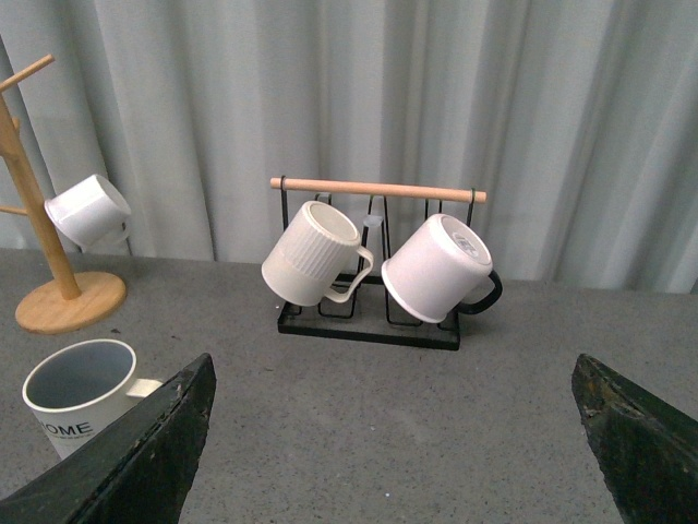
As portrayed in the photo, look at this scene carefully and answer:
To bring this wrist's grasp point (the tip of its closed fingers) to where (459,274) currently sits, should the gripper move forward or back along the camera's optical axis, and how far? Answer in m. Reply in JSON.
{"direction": "forward", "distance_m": 0.337}

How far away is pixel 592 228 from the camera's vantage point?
0.656m

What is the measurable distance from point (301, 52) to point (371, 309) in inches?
13.51

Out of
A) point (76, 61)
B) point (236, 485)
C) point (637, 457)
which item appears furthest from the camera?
point (76, 61)

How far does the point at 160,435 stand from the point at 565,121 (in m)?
0.610

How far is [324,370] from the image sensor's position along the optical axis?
494mm

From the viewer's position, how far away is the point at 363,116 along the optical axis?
1.883 feet

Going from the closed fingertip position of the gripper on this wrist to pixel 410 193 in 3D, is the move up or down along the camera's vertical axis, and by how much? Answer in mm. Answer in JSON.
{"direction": "up", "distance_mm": 106}

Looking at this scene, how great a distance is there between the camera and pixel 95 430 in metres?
0.335

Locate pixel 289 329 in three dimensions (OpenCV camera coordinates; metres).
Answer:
(-0.076, 0.078, 0.547)

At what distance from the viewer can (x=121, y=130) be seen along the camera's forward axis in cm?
61.5

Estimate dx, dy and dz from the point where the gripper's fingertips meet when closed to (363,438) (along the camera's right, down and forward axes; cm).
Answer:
(0.5, 14.1, 31.4)

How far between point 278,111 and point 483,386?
42.5 centimetres

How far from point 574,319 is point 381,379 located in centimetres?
29.4

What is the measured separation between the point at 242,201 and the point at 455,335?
0.365 metres

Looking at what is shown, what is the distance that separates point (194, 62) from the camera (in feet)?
1.844

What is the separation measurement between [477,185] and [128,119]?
48.5cm

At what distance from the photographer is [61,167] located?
61.5 cm

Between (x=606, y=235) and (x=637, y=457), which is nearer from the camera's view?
(x=637, y=457)

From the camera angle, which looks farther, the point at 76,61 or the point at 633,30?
the point at 76,61

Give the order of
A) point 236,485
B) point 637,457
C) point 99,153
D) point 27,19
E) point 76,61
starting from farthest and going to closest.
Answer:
1. point 99,153
2. point 76,61
3. point 27,19
4. point 236,485
5. point 637,457

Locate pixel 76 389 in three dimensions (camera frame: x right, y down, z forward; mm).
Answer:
(-240, 107, 379)

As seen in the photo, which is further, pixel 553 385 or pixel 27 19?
pixel 27 19

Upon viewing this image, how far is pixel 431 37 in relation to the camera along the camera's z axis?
1.814 ft

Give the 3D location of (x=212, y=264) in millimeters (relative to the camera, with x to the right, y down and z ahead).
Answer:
(-221, -4, 697)

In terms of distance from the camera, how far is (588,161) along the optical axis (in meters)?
0.610

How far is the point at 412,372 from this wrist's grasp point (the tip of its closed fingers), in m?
0.410
